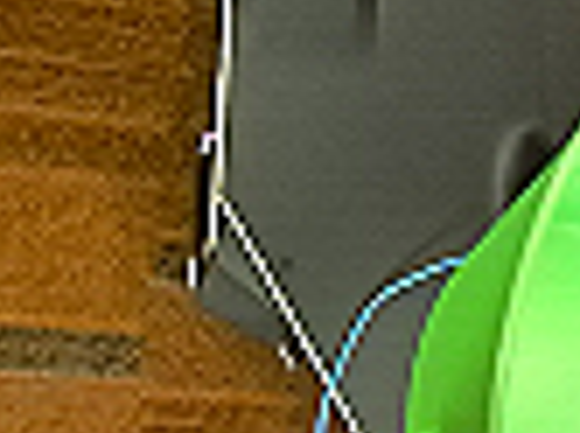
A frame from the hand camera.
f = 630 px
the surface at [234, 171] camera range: 41.4 centimetres
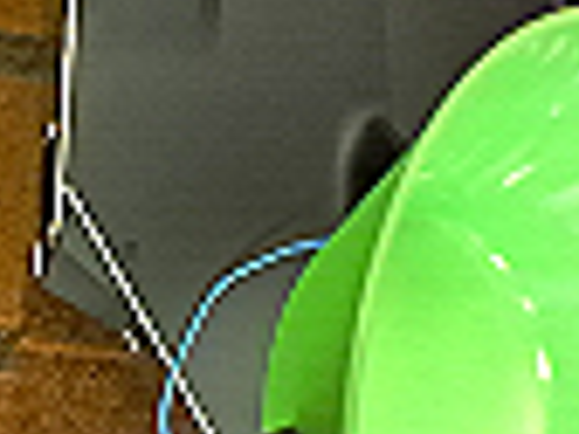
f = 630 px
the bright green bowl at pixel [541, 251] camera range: 20.8 centimetres
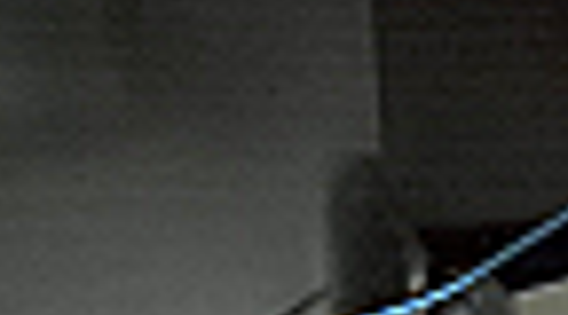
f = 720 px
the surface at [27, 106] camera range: 35.7 centimetres
